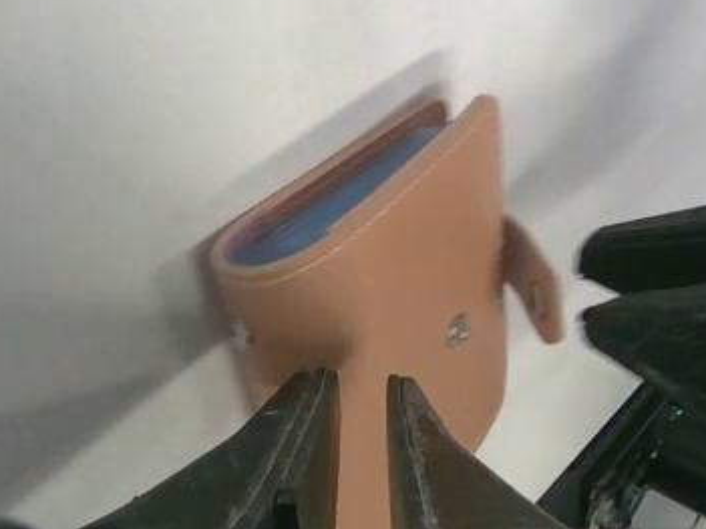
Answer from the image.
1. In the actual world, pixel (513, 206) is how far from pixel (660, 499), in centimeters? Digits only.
34.2
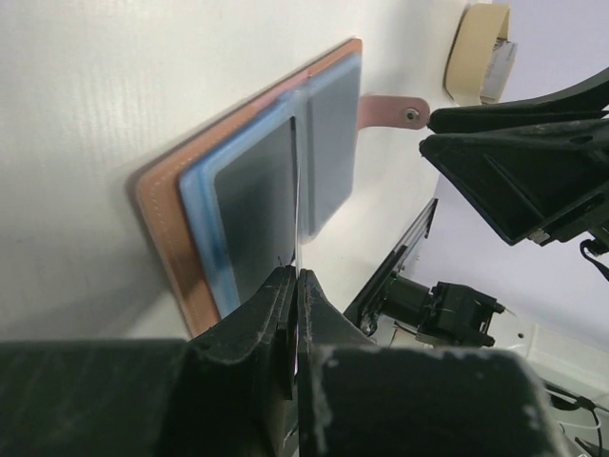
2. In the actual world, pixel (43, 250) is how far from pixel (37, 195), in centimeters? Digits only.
1.5
